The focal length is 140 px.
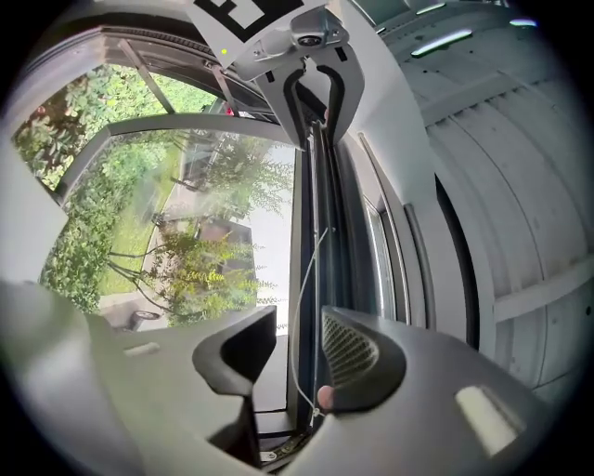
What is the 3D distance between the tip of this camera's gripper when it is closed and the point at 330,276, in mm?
86

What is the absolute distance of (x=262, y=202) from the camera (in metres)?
0.273

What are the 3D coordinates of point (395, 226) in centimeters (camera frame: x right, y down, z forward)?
(19.7, -2.3, 24.6)

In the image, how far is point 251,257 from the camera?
0.729ft

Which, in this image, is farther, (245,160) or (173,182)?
(245,160)

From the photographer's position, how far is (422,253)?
1.872 ft

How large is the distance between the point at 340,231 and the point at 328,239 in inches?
1.03

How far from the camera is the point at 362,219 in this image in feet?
0.703

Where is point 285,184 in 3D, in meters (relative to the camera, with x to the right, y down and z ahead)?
(-0.027, -0.127, 0.321)

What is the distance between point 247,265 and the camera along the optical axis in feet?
0.709

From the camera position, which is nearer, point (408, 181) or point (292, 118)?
point (292, 118)

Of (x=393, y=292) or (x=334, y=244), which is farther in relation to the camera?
(x=393, y=292)

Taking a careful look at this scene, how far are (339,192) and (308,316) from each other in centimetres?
20.7

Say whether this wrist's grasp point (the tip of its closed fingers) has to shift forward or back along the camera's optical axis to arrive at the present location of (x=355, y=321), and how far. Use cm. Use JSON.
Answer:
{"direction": "back", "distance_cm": 3.6}

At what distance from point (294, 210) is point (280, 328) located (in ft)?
0.735

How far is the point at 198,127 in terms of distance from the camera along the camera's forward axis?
0.299 metres

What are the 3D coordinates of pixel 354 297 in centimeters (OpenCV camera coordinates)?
(7.6, 7.7, 17.0)

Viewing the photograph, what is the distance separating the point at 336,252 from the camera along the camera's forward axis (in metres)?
0.189

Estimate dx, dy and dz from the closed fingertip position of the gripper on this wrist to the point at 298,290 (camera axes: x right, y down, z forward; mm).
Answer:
(10, 31, 113)

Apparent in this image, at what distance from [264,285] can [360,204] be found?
0.212m

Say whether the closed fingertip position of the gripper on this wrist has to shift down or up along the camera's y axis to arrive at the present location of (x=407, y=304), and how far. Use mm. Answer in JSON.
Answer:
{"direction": "down", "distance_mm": 60}

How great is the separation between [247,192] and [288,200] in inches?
3.58

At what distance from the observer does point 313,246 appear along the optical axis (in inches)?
9.24

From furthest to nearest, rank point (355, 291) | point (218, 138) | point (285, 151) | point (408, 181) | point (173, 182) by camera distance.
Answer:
point (408, 181) → point (285, 151) → point (218, 138) → point (173, 182) → point (355, 291)

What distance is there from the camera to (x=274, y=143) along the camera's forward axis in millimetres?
364

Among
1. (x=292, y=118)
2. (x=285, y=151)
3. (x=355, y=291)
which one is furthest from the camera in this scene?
(x=285, y=151)

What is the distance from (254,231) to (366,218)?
0.627 ft
